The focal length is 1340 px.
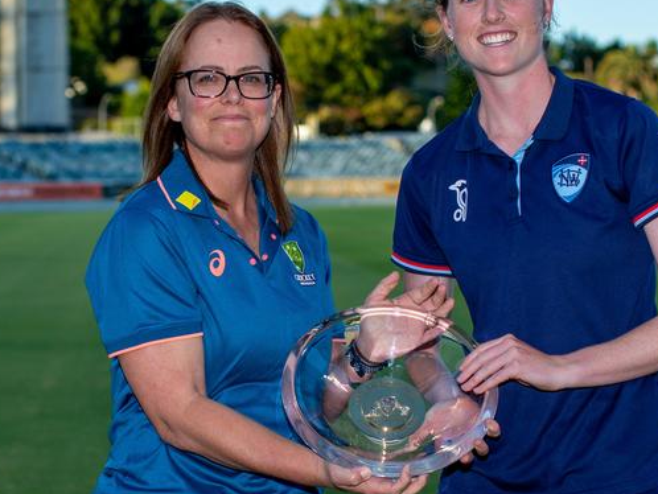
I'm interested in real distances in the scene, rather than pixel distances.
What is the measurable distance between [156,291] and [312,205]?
41461 millimetres

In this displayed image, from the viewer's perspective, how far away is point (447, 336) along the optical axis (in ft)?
10.2

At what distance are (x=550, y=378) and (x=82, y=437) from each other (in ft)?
18.8

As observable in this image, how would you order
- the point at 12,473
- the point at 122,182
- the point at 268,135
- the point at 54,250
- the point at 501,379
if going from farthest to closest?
the point at 122,182 > the point at 54,250 > the point at 12,473 > the point at 268,135 > the point at 501,379

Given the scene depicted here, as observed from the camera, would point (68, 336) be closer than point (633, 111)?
No

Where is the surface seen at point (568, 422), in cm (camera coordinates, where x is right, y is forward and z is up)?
(56, 314, -41)

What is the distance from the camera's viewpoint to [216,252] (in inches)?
120

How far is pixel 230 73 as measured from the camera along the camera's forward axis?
3160 millimetres

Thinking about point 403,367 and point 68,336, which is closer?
point 403,367

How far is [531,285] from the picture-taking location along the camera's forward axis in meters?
3.12

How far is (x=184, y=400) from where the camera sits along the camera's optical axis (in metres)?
2.91

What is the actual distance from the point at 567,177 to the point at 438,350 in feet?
1.66

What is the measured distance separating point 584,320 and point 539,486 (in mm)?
414

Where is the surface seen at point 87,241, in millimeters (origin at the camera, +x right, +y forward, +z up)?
(-4615, 25672, 114)

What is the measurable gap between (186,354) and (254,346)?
0.18 metres

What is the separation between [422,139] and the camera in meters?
71.6

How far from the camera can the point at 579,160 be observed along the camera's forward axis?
312cm

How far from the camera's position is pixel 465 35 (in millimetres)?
3253

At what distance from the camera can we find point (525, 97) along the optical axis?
130 inches

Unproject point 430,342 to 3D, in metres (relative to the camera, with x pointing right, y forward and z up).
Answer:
(0.24, 3.13, -0.22)

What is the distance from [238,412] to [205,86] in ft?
2.54

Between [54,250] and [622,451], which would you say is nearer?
[622,451]

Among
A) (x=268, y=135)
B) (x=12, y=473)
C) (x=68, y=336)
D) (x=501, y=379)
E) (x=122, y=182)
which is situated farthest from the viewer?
(x=122, y=182)
